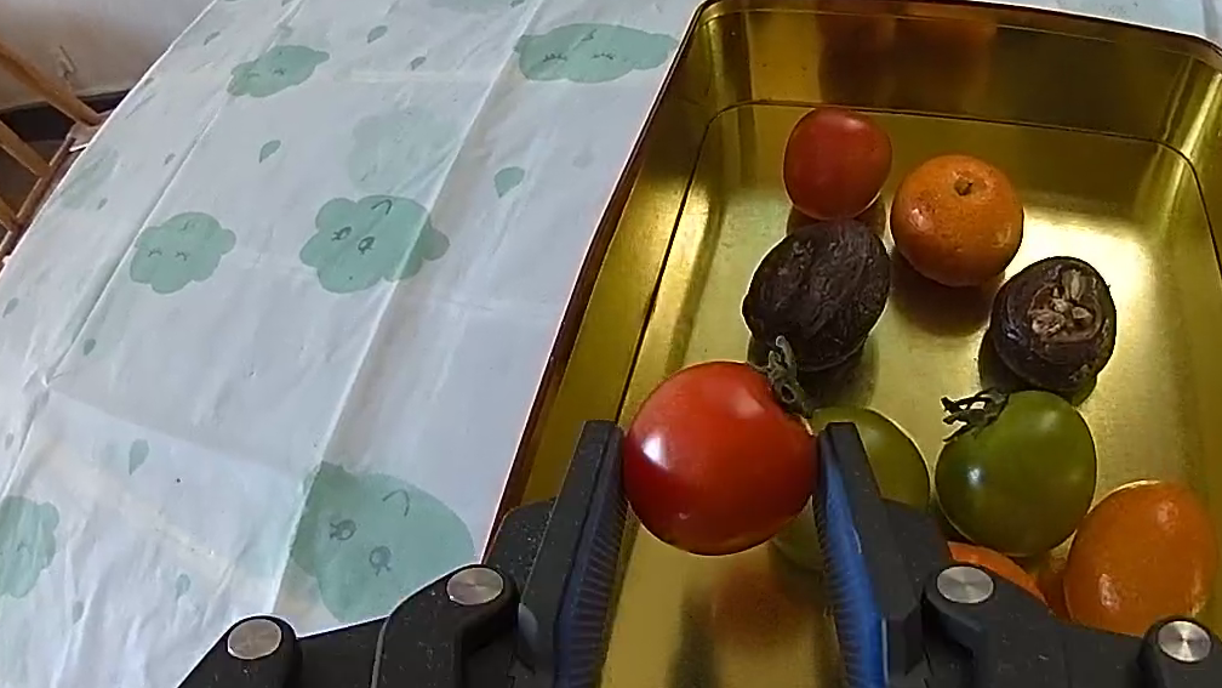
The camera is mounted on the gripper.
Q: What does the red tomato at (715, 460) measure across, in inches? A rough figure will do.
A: I'd say 1 in.
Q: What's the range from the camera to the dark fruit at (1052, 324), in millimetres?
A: Maybe 173 mm.
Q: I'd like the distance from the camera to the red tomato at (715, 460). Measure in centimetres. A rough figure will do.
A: Somewhere near 11 cm.
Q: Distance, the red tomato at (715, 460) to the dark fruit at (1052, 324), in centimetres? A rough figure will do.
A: ~11 cm
